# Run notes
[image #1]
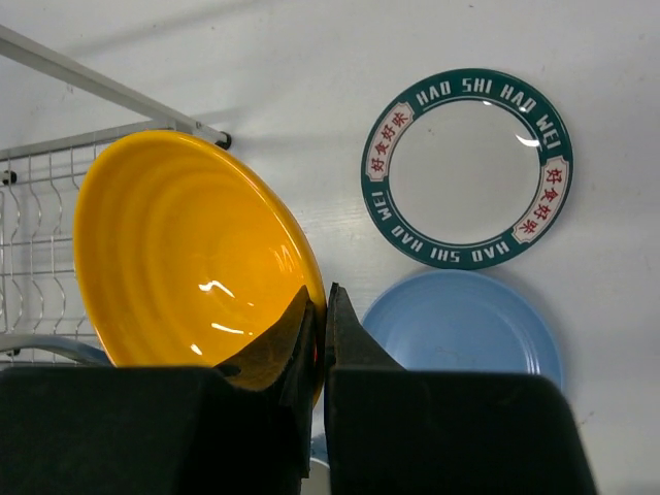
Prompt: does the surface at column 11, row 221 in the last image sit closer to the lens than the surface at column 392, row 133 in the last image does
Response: Nope.

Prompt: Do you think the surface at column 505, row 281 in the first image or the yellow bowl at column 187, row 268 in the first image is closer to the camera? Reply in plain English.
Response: The yellow bowl at column 187, row 268 in the first image is nearer the lens.

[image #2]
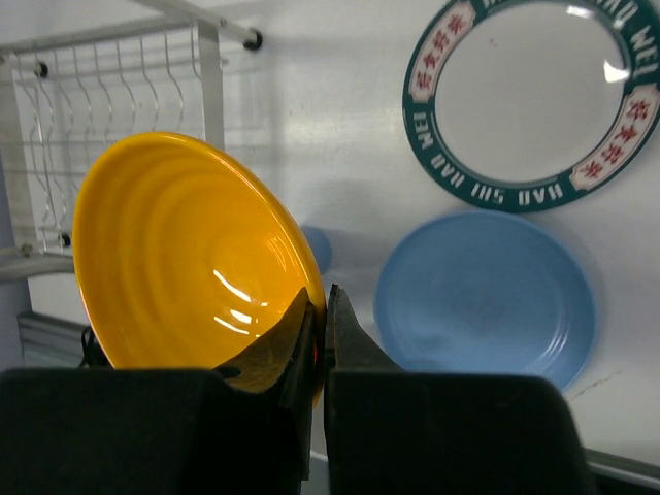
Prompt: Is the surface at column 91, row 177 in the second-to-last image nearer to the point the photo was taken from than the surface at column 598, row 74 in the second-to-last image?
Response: Yep.

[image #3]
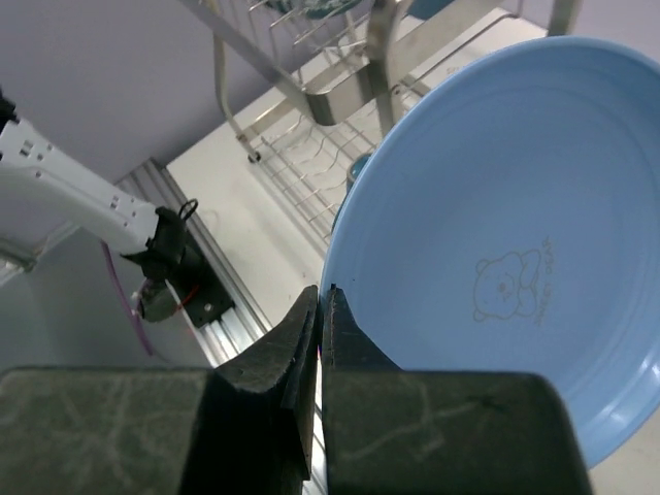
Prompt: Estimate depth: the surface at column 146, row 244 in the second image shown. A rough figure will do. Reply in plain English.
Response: Somewhere near 19 cm.

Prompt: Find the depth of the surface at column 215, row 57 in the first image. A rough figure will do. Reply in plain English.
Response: Maybe 52 cm.

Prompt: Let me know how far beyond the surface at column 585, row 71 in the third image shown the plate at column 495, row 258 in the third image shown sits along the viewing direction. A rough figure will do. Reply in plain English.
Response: Just about 3 cm.

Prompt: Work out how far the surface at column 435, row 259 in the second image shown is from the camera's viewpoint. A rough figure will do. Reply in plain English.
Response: The surface at column 435, row 259 in the second image shown sits about 41 cm away.

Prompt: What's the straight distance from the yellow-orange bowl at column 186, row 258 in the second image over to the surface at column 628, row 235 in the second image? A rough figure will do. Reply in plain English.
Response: About 35 cm, straight-line.

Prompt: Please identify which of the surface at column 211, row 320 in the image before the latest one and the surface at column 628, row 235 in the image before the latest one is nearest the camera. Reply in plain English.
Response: the surface at column 211, row 320 in the image before the latest one

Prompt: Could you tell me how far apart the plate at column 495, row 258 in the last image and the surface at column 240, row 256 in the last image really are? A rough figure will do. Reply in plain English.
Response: 54 cm

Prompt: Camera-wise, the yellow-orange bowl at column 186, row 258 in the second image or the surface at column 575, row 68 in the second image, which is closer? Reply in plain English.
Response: The yellow-orange bowl at column 186, row 258 in the second image is closest.

